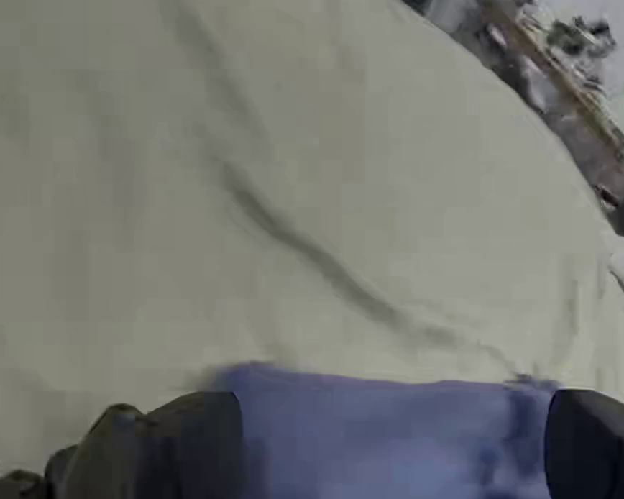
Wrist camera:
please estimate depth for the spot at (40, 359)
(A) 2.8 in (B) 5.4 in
B
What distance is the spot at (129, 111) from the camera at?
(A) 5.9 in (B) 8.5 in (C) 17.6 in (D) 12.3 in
B
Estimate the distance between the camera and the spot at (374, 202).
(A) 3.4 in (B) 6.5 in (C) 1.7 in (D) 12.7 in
D
